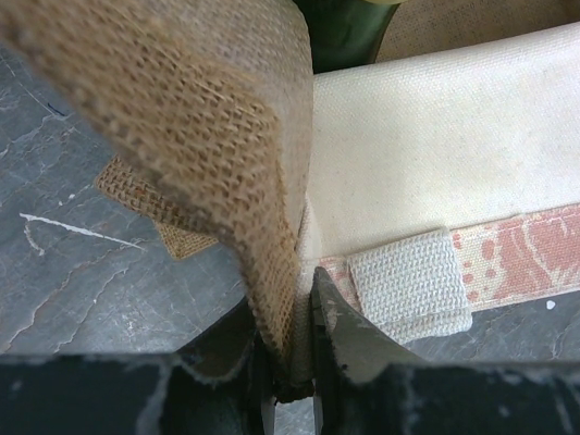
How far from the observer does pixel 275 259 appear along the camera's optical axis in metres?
0.084

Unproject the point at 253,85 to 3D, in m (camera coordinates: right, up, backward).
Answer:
(-0.006, 0.022, -0.070)

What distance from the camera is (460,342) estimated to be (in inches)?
10.88

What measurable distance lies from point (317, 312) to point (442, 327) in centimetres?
6.8

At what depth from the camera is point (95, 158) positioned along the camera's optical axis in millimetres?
243

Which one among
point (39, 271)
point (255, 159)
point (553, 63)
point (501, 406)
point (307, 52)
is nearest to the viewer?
point (501, 406)

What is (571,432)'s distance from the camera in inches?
1.15

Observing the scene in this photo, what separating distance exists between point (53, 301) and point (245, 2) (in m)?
0.216

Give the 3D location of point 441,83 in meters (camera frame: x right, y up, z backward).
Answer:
(0.044, 0.039, -0.121)

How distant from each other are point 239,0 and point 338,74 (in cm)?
4.5

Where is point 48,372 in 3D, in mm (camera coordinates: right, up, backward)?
(-19, -12, -34)

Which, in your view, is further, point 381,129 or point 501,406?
point 381,129

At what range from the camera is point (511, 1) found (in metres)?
0.293

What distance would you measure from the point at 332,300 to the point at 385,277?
4.5 cm

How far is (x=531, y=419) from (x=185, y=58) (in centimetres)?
5.9

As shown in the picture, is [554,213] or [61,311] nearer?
[554,213]

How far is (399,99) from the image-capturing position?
0.400ft

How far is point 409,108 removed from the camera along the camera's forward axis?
4.87 inches

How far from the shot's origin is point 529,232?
148 millimetres

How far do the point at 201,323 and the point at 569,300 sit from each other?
25.4 cm

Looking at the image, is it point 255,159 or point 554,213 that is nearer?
point 255,159

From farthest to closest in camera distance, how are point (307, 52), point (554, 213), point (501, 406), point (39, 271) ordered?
1. point (39, 271)
2. point (554, 213)
3. point (307, 52)
4. point (501, 406)

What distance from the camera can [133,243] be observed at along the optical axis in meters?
0.244
